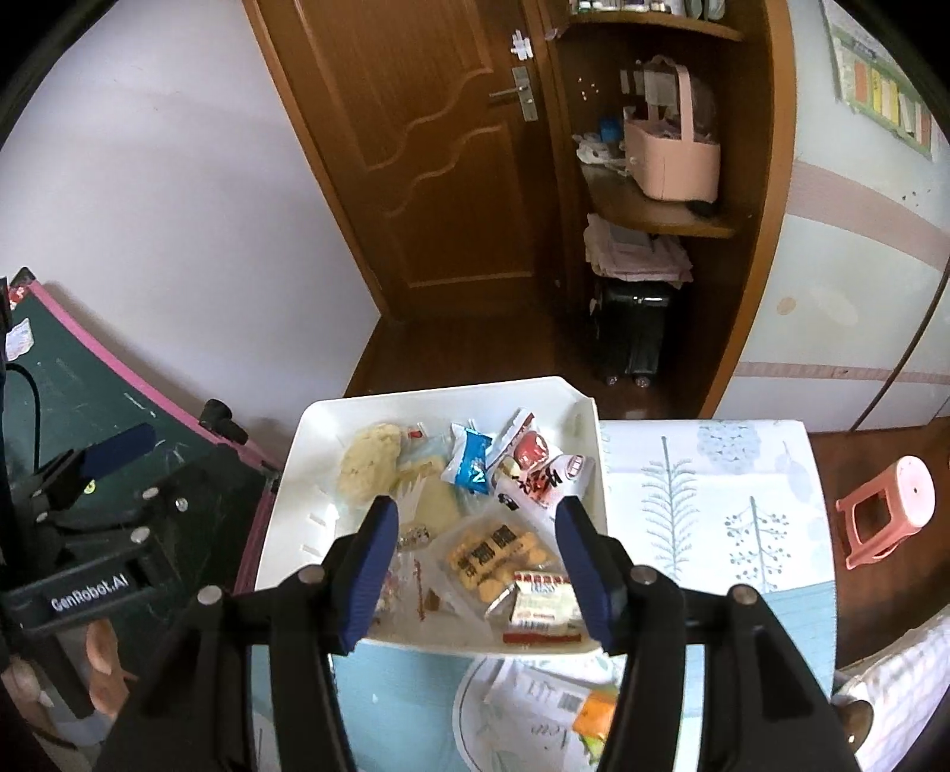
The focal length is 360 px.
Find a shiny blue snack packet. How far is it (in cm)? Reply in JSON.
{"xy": [466, 472], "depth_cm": 35.8}
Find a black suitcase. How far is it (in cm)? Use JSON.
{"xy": [628, 312], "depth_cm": 94.3}
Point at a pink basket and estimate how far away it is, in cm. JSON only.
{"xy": [671, 170], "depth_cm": 53.4}
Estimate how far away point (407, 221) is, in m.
1.230
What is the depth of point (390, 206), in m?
1.179
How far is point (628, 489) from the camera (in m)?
0.343
